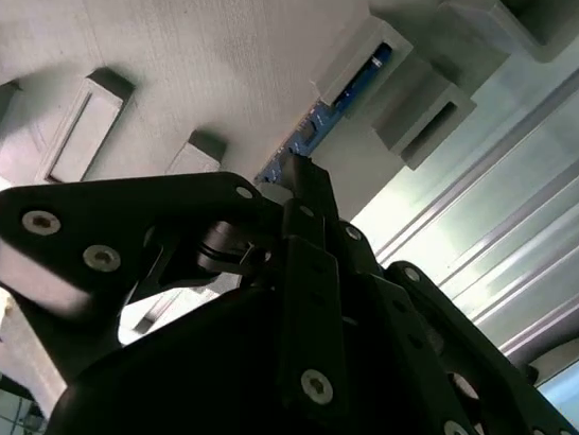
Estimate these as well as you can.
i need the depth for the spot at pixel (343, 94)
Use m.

0.161m

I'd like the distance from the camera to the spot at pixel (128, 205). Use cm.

9.2cm

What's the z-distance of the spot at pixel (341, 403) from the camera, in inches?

2.6in

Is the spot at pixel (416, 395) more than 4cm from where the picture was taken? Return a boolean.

true

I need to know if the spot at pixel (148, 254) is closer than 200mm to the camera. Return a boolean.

true

